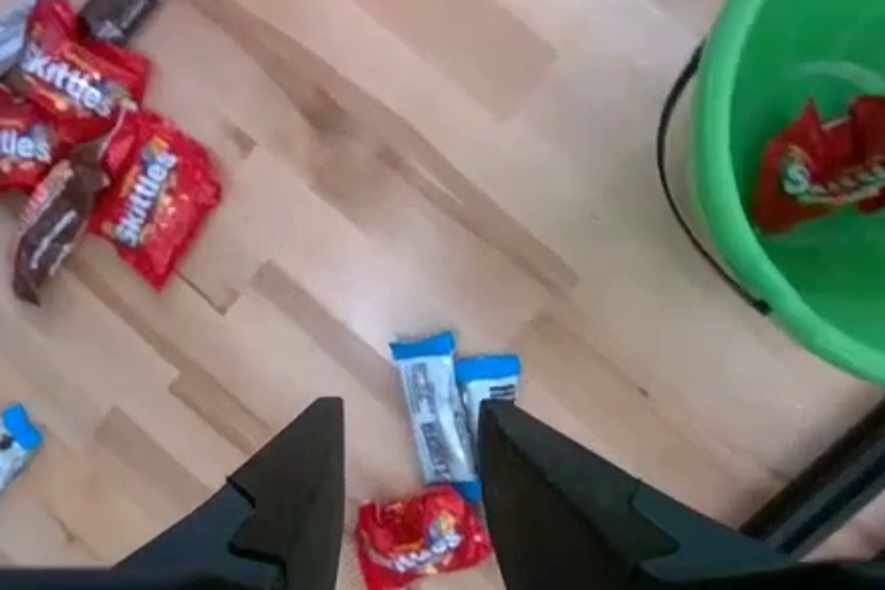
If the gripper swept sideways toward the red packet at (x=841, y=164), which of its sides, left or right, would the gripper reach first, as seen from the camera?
Left.
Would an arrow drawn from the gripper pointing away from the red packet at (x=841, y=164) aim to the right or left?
Left.
